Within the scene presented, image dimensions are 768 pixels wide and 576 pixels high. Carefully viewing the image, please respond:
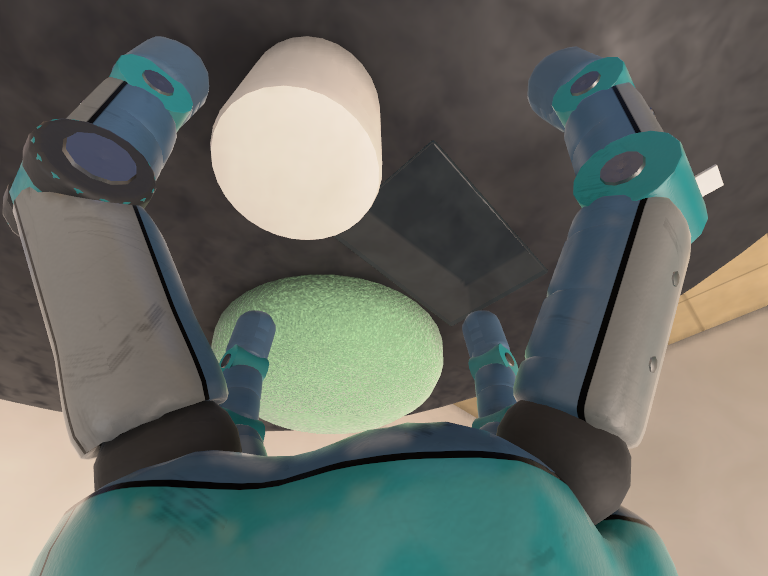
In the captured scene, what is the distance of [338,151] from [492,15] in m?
0.148

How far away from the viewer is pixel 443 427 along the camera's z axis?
38mm

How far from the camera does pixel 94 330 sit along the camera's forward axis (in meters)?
0.044

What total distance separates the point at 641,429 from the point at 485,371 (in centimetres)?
8.9

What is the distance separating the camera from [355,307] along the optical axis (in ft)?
1.295

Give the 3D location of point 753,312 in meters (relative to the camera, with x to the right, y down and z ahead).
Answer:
(1.564, 0.104, 1.609)

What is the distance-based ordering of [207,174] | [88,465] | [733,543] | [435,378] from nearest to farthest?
[207,174] → [435,378] → [88,465] → [733,543]

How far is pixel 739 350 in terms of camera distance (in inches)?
62.06

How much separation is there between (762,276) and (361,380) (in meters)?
1.817

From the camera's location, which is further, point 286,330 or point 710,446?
point 710,446

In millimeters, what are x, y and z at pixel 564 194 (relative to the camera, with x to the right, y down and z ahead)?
(164, -85, 346)

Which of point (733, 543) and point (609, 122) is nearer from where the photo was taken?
point (609, 122)

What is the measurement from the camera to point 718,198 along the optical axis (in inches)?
13.90

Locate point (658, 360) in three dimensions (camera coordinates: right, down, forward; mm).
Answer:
(36, 9, 49)

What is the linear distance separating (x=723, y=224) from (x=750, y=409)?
1.617 m

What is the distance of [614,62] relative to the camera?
0.237 ft

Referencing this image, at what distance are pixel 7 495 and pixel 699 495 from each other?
2069mm

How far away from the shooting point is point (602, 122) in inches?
2.58

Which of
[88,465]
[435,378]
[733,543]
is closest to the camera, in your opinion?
[435,378]

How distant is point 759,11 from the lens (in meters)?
0.252

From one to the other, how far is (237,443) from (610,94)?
0.274ft

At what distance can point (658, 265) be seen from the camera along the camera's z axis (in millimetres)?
49

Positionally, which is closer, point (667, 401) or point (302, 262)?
point (302, 262)
